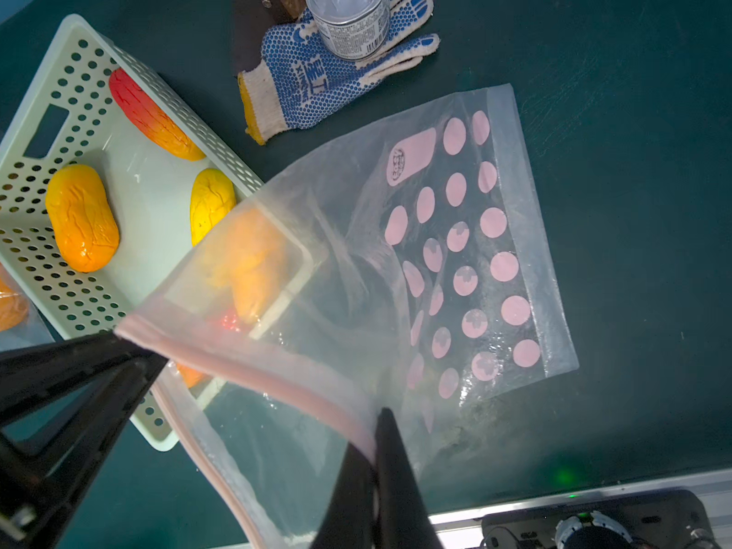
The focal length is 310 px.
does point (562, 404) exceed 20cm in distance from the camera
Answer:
yes
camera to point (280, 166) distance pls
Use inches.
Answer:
about 13.4in
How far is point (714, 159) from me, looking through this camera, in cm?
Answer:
about 26.3cm
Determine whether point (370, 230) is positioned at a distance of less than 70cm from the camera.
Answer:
yes
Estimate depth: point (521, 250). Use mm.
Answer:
about 296mm
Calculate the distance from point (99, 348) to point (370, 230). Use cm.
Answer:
about 23.1cm
